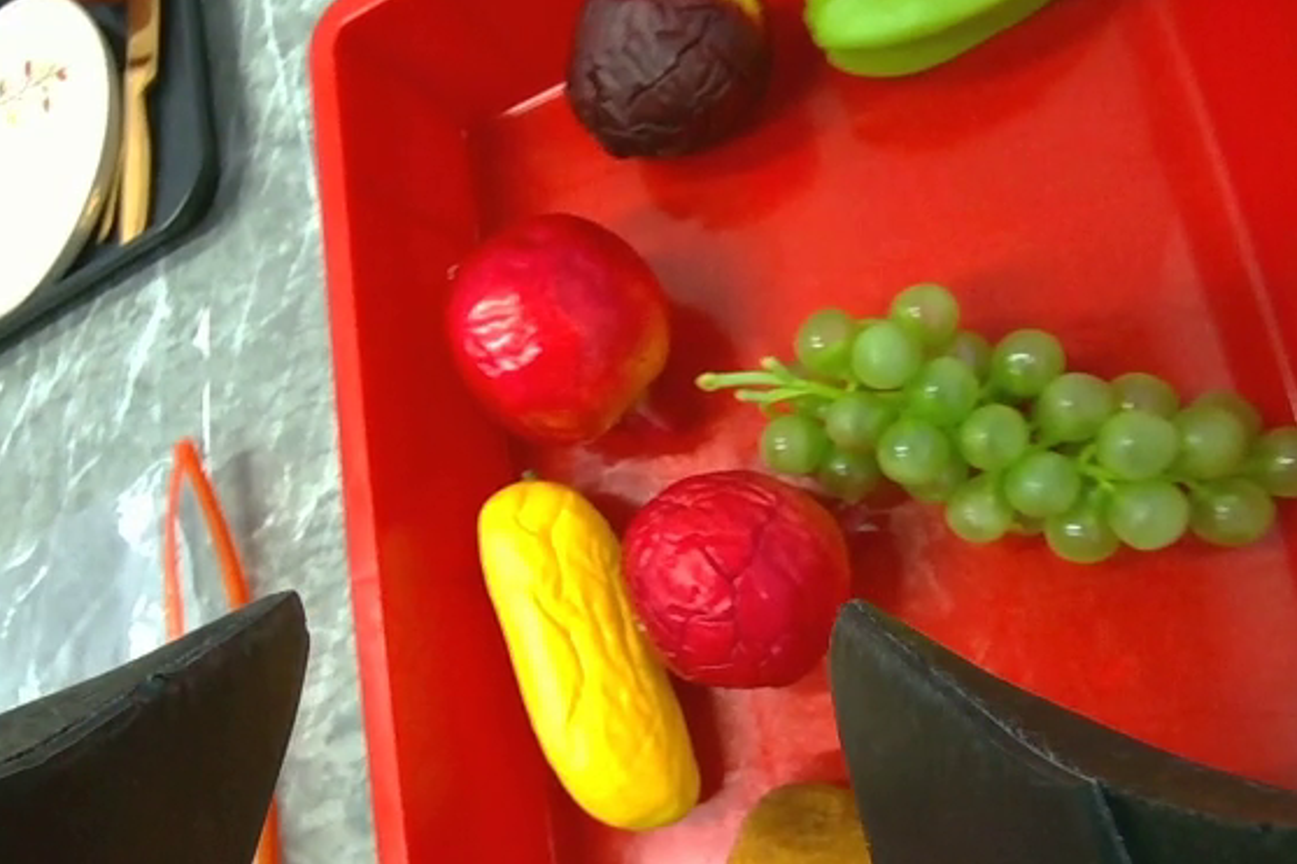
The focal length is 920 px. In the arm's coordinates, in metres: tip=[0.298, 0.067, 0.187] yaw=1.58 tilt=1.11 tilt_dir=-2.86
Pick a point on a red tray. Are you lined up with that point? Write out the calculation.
Red tray: pixel (1104, 173)
Going straight down, the gripper lands at: (785, 635)
Gap right in the image ≈ 0.089 m
Gap up in the image ≈ 0.141 m
Image right, in the arm's axes = (cos(yaw), sin(yaw)) = (cos(1.58), sin(1.58)) = (-0.009, 1.000)
Image up, in the arm's axes = (-sin(yaw), cos(yaw)) = (-1.000, -0.009)
Move = gap right · image right + gap up · image up = 0.089 · (-0.009, 1.000) + 0.141 · (-1.000, -0.009) = (-0.142, 0.088) m
Goal = tip + move = (0.298, 0.067) + (-0.142, 0.088) = (0.156, 0.155) m
Length of the move = √((-0.142)² + 0.088²) = 0.167 m
Lined up (within 0.02 m)? 0.167 ≥ 0.02, so no
